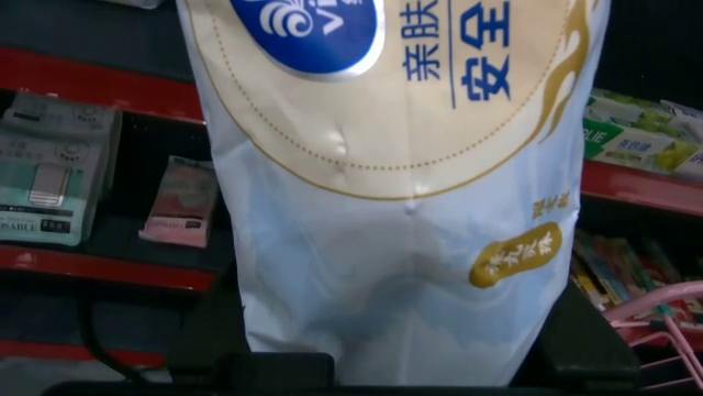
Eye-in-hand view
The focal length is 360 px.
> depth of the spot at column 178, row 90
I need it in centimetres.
36.3 centimetres
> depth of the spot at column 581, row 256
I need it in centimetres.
86.0 centimetres
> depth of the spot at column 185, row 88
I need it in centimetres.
36.2 centimetres
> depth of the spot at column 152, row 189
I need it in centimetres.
75.5 centimetres
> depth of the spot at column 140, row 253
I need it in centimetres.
66.9 centimetres
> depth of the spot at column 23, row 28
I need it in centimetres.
36.5 centimetres
